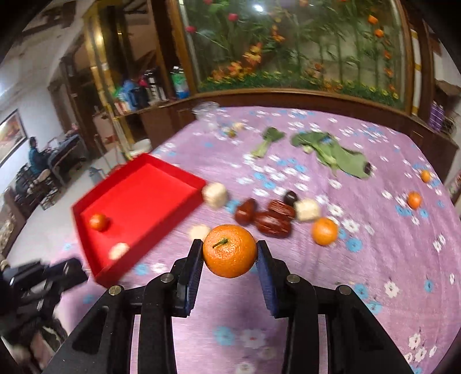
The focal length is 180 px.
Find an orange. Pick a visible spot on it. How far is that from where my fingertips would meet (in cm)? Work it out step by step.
Where the fingertips would meet: at (229, 247), depth ≈ 12.9 cm
Orange: at (229, 247), depth ≈ 10.3 cm
Forward = object depth - fingertip depth = 10.3 - 12.9 = -2.6 cm
Right of the fingertips ≈ 0.0 cm
Down from the fingertips ≈ -0.7 cm
Straight-line distance = √(forward² + right² + down²) = √((-2.6)² + 0.0² + (-0.7)²) = 2.7 cm
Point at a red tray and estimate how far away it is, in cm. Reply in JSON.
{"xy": [149, 195], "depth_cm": 32.8}
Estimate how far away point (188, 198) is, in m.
0.26
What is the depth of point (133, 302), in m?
0.06
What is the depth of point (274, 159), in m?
0.36
